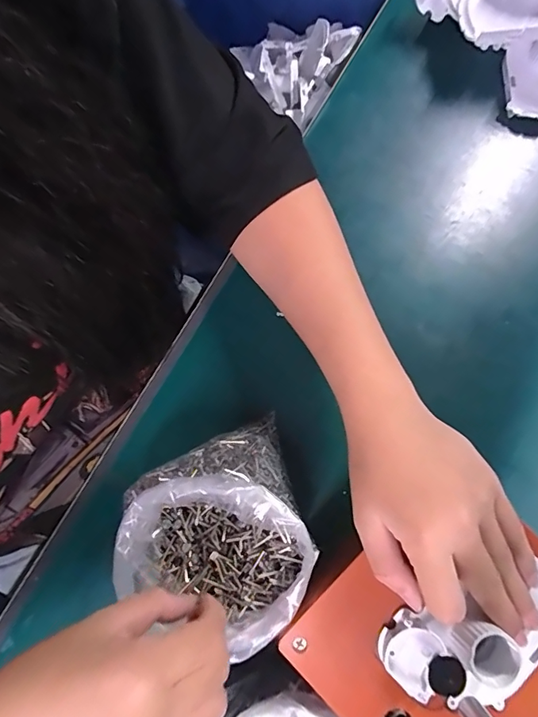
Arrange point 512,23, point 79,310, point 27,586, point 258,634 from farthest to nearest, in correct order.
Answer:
1. point 512,23
2. point 27,586
3. point 258,634
4. point 79,310

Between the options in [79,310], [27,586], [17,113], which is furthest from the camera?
[27,586]

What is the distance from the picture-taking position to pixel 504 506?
0.245 meters

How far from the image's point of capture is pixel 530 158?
15.02 inches

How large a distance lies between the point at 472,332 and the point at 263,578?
0.797 ft

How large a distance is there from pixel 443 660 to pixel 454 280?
0.266 metres

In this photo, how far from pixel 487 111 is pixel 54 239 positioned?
0.377m

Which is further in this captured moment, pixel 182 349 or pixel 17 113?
pixel 182 349

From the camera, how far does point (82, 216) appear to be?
0.207 meters

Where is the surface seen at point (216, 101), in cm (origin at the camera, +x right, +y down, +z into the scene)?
(-3.1, -15.3, 26.9)

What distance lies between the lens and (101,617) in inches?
8.84

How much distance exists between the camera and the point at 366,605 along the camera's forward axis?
0.854 feet

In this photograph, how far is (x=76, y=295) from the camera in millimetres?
226

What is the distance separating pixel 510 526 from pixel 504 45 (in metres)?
0.382

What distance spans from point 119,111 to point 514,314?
0.315 meters

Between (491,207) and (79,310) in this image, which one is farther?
(491,207)

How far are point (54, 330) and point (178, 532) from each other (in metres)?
0.141

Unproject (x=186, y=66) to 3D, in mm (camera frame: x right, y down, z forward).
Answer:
(-46, -162, 251)

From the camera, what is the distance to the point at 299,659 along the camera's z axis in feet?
0.833

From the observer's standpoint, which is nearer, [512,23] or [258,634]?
[258,634]

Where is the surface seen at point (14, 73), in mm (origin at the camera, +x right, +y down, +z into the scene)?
(-93, -104, 166)

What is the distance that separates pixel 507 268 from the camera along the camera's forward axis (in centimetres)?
36.7

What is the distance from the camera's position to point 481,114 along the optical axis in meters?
0.392
